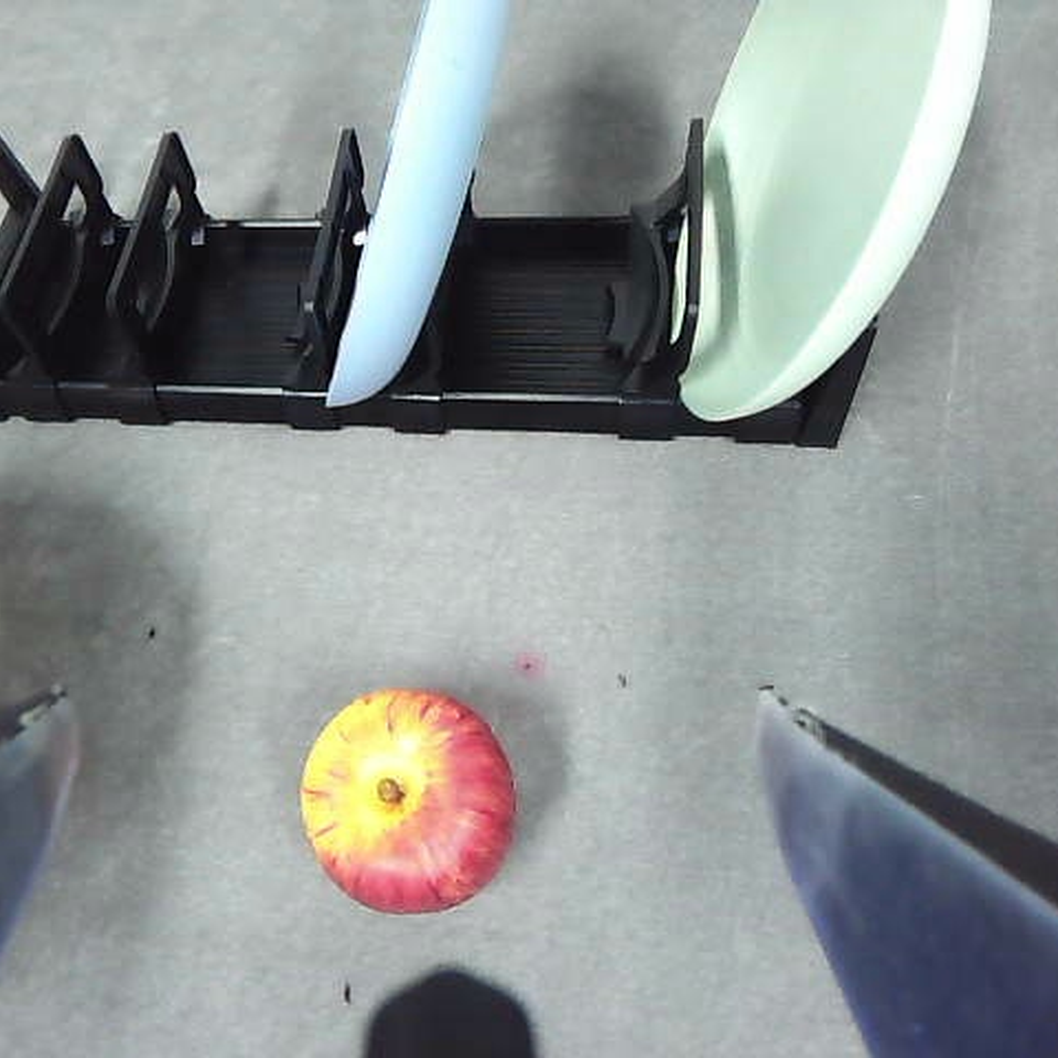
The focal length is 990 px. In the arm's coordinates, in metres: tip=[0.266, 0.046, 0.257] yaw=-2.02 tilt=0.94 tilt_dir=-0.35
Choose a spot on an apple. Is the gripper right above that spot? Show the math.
Apple: at (404, 801)
Spot straight below the gripper: (525, 980)
Gap right in the picture: about -0.033 m
Gap up in the picture: about 0.044 m
Picture right, in the arm's axes = (cos(yaw), sin(yaw)) = (cos(-2.02), sin(-2.02)) = (-0.434, -0.901)
Picture up, in the arm's axes = (-sin(yaw), cos(yaw)) = (0.901, -0.434)
Move = gap right * picture right + gap up * picture up = -0.033 * (-0.434, -0.901) + 0.044 * (0.901, -0.434) = (0.054, 0.011) m
New position = tip + move = (0.266, 0.046) + (0.054, 0.011) = (0.320, 0.057) m
Distance to move = sqrt(0.054^2 + 0.011^2) = 0.055 m
Lined up (within 0.02 m)? 0.055 >= 0.02, so no
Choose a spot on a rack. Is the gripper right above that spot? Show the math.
Rack: at (247, 331)
Spot straight below the gripper: (525, 980)
Gap right in the picture: about -0.122 m
Gap up in the picture: about 0.286 m
Picture right, in the arm's axes = (cos(yaw), sin(yaw)) = (cos(-2.02), sin(-2.02)) = (-0.434, -0.901)
Picture up, in the arm's axes = (-sin(yaw), cos(yaw)) = (0.901, -0.434)
Move = gap right * picture right + gap up * picture up = -0.122 * (-0.434, -0.901) + 0.286 * (0.901, -0.434) = (0.311, -0.014) m
New position = tip + move = (0.266, 0.046) + (0.311, -0.014) = (0.577, 0.032) m
Distance to move = sqrt(0.311^2 + (-0.014)^2) = 0.311 m
Lined up (within 0.02 m)? 0.311 >= 0.02, so no
